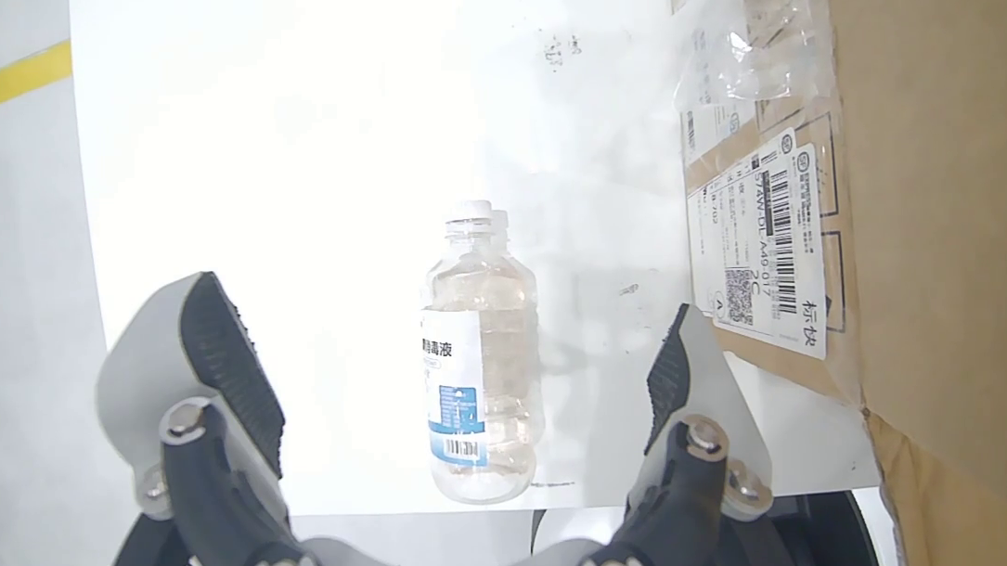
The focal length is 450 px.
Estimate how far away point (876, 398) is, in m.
0.119
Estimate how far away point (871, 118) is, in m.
0.113
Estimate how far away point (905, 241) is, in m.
0.104
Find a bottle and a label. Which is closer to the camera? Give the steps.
Bottle: at (481, 297), depth ≈ 25.9 cm
Label: at (756, 219), depth ≈ 19.0 cm
Compare the depths: 19.0 < 25.9
Closer: label
